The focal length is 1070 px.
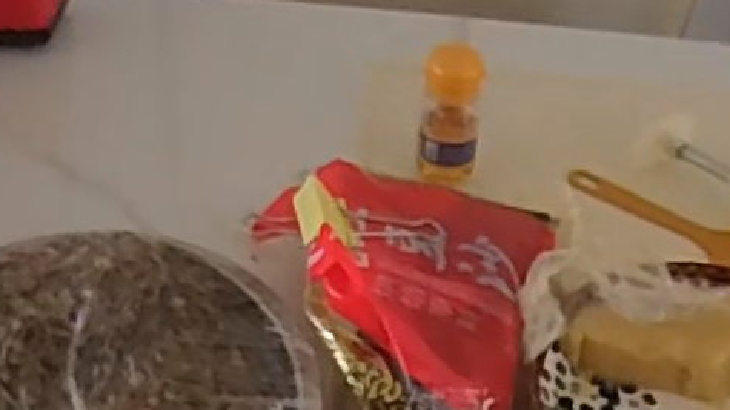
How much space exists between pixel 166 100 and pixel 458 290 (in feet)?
1.487

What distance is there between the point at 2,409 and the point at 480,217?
0.854 ft

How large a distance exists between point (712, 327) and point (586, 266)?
6.9 centimetres

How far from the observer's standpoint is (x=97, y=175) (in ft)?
2.266

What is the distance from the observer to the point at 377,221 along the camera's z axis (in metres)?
0.553

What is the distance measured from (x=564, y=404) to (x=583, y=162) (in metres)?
0.206

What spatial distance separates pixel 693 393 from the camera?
546 millimetres

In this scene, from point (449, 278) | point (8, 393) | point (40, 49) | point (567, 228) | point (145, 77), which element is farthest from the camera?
point (145, 77)

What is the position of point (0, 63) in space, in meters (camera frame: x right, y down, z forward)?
(-0.253, -0.098, 0.751)

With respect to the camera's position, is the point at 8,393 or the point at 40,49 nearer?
the point at 8,393

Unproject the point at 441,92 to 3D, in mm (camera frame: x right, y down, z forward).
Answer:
(46, -67, 646)

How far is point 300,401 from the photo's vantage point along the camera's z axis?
0.480m

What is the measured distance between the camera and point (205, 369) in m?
0.505

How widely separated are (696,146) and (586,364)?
22.2cm

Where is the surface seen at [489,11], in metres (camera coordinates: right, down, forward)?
(0.116, -0.180, 1.002)

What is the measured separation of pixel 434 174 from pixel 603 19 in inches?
13.87

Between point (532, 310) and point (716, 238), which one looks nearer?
point (532, 310)

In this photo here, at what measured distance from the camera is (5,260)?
0.503 m

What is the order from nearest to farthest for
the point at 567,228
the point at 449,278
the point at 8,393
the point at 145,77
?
1. the point at 8,393
2. the point at 449,278
3. the point at 567,228
4. the point at 145,77

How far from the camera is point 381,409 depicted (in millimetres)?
481

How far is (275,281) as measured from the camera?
579mm

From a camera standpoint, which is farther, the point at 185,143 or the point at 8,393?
the point at 185,143

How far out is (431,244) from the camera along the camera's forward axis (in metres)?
0.549
